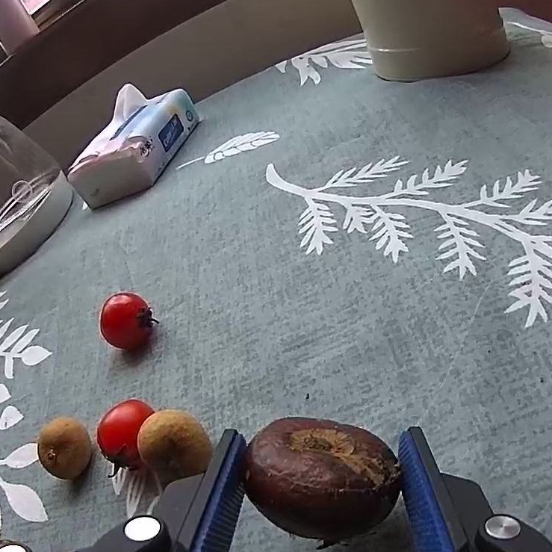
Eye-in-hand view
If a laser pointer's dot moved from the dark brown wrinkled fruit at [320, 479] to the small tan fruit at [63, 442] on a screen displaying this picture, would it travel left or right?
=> left
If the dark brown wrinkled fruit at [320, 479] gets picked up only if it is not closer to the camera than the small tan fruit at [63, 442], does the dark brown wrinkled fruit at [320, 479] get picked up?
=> no
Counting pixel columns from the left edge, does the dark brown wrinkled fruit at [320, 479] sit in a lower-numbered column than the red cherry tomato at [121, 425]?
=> no
